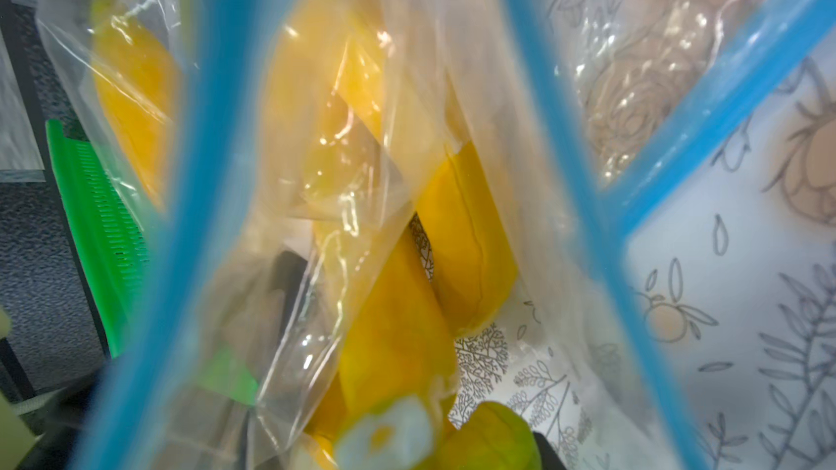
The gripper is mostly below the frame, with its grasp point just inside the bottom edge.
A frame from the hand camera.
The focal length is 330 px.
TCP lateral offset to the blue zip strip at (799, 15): right 6.4 cm
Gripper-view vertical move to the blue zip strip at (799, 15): up
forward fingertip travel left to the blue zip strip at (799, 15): 1.3 cm
